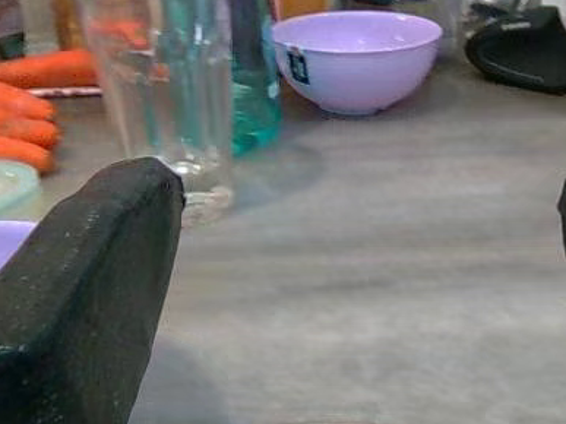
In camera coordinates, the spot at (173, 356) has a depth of 236 mm.
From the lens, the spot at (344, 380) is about 216 mm away.
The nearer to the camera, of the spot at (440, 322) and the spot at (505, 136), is the spot at (440, 322).
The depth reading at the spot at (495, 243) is 288 mm.
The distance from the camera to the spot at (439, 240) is 294 mm.
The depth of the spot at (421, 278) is 267 mm.
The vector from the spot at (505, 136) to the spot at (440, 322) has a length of 211 mm.
